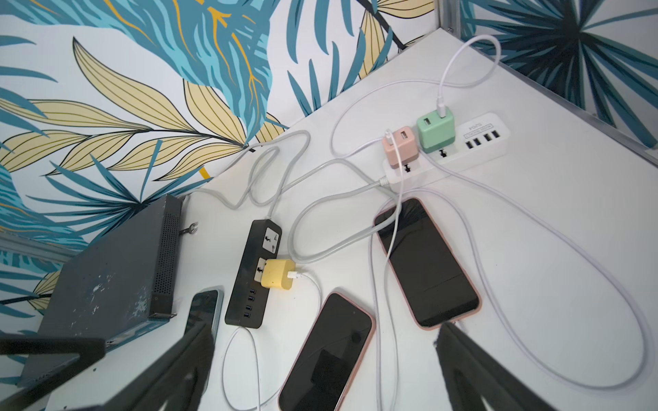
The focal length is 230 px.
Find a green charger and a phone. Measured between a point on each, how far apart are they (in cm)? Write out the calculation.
Green charger: pixel (435, 127), depth: about 29.2 cm
Phone: pixel (318, 380), depth: about 28.0 cm
Difference across the image: about 32.5 cm
Depth difference = 29.2 - 28.0 = 1.2 cm
Distance = sqrt(difference across the image^2 + depth difference^2) = sqrt(32.5^2 + 1.2^2) = 32.5 cm
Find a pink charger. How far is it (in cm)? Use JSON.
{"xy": [405, 137], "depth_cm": 30.6}
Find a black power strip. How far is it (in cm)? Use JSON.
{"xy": [245, 310], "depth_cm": 33.7}
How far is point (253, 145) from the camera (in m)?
0.615
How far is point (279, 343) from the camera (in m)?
0.335
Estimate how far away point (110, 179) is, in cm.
58.5
